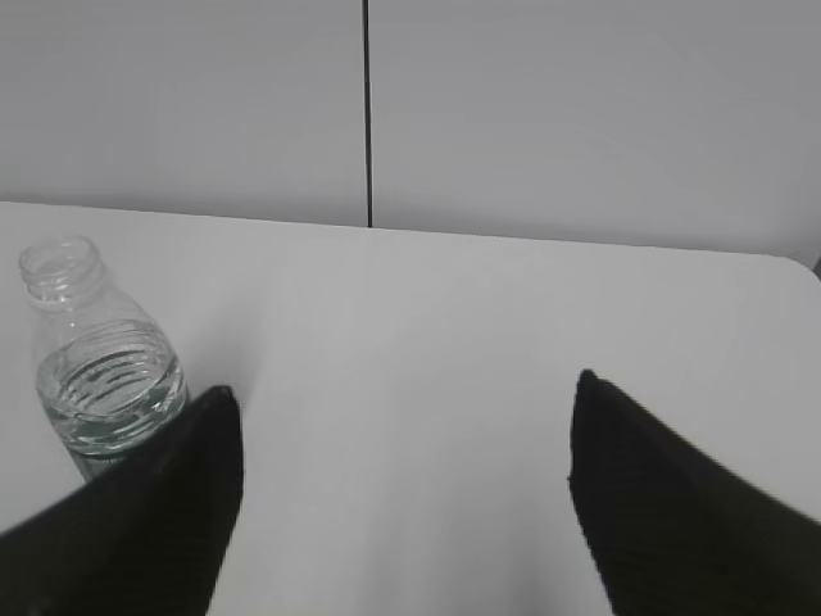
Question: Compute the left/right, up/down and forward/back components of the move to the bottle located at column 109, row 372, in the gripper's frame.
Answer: 130 mm to the left, 79 mm down, 145 mm forward

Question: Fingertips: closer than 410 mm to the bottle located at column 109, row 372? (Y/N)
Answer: Y

